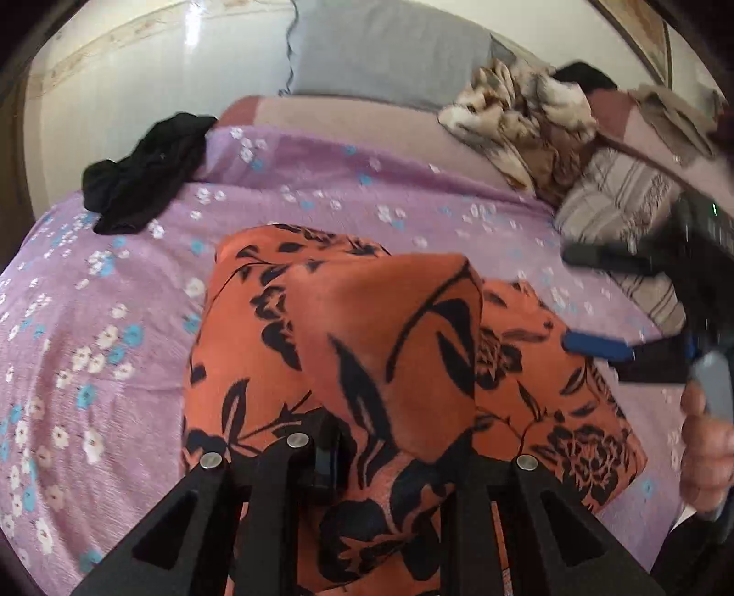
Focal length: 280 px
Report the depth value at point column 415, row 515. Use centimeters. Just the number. 5.7
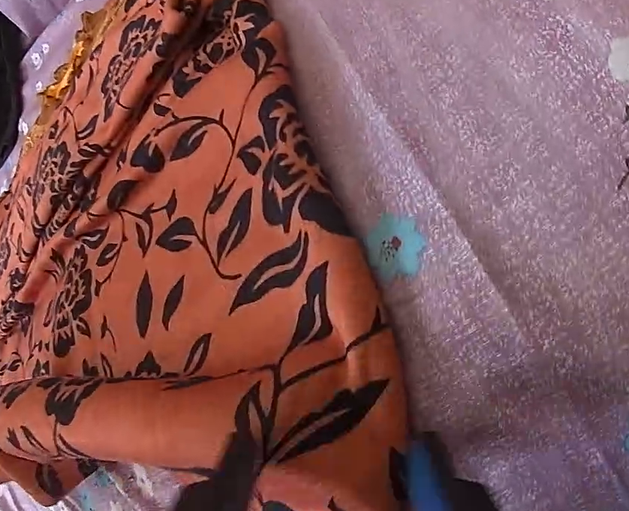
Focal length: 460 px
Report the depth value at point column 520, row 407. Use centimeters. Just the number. 10.6
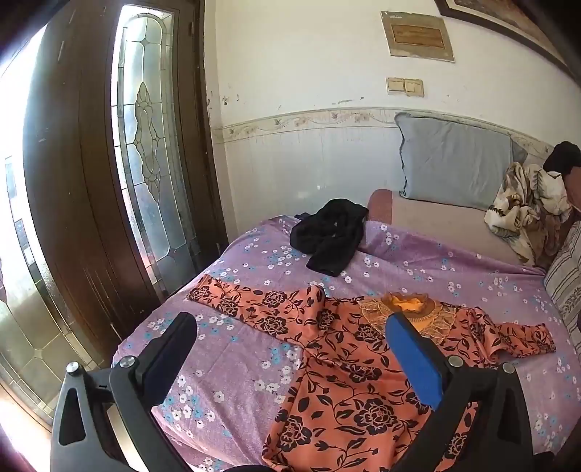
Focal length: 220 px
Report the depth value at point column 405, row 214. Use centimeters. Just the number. 72.9
